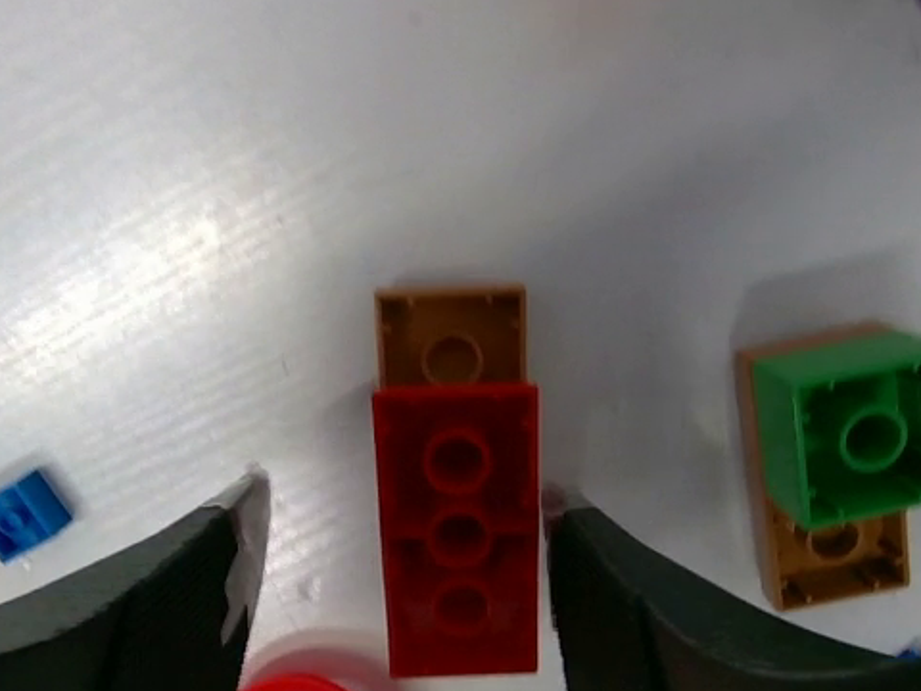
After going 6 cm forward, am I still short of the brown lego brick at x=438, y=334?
nope
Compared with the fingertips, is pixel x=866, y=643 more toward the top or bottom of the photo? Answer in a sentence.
Pixel x=866, y=643 is nearer the bottom of the photo than the fingertips.
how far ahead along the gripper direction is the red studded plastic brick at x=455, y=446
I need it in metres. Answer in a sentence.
The approach-axis offset between the TCP and the red studded plastic brick at x=455, y=446 is 0.006 m.
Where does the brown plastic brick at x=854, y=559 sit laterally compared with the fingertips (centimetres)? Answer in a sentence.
To line the gripper up with the brown plastic brick at x=854, y=559, it needs to move 10.7 cm right.
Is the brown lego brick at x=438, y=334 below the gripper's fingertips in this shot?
Nope.
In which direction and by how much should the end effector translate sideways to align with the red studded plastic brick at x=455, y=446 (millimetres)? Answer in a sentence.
The left/right displacement of the red studded plastic brick at x=455, y=446 relative to the tool tip is 10 mm right.
